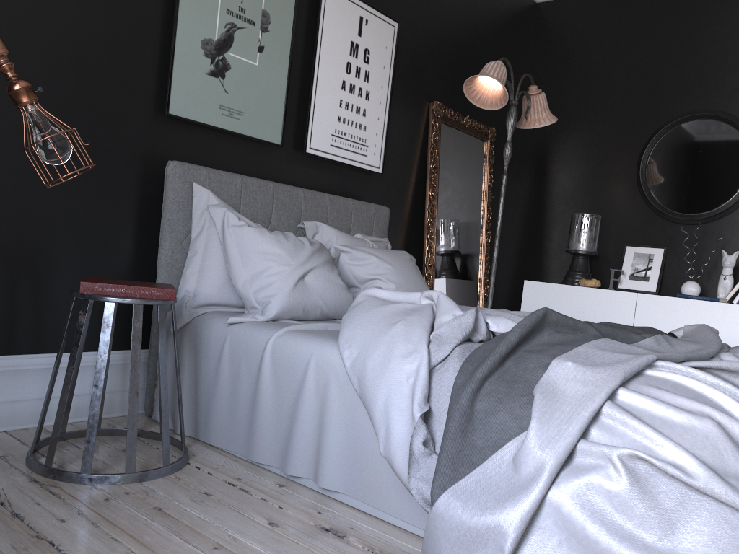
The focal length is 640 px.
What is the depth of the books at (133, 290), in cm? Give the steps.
Endpoints: (79, 285), (176, 293)
Physical size ≈ 39.2 cm
Size in the image = √((176 - 79)² + (293 - 285)²) = 97 px
Depth = focal length · physical size / size in the image = 640 · 39.2 / 97 = 258.6 cm
